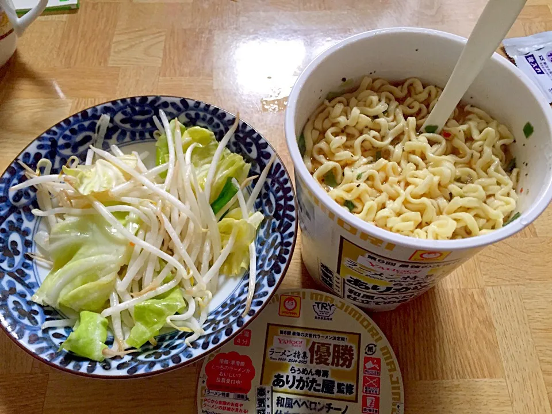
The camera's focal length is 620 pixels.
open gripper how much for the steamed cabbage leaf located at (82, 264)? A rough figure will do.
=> approximately 54mm
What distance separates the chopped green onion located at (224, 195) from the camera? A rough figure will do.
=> approximately 365mm
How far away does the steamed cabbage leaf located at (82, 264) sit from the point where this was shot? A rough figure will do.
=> approximately 331mm
